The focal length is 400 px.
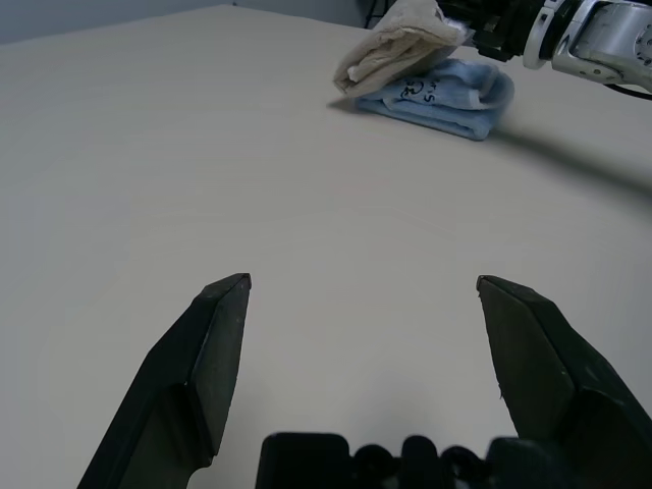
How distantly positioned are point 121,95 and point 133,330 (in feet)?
1.576

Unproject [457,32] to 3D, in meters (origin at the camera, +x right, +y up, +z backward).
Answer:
(0.129, 0.213, -0.387)

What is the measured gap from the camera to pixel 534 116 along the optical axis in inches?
20.48

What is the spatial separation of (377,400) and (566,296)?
160 millimetres

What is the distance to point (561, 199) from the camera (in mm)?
372

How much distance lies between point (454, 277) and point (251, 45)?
73.5cm

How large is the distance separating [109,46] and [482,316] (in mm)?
906

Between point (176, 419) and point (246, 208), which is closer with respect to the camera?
point (176, 419)

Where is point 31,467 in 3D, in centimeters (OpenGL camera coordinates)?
(-14.2, -10.5, -19.4)

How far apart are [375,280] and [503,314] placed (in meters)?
0.183

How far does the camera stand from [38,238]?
33.1 cm

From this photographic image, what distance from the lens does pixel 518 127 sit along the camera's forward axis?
493 mm

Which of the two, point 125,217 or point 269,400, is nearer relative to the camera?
point 269,400

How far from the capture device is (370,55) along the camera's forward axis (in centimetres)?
43.4

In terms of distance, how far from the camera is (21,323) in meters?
0.262

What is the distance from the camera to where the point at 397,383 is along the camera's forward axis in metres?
0.225

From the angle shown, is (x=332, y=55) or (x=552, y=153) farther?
(x=332, y=55)

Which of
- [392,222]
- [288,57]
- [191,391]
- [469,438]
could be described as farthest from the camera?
[288,57]

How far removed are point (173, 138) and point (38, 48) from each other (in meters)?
0.569

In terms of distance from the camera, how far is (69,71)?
0.693 m

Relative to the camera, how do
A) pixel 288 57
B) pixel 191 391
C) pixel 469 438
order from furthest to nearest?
pixel 288 57, pixel 469 438, pixel 191 391

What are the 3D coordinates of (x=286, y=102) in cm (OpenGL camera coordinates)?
(-5.5, 21.0, -56.8)

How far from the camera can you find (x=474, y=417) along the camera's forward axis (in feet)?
0.695
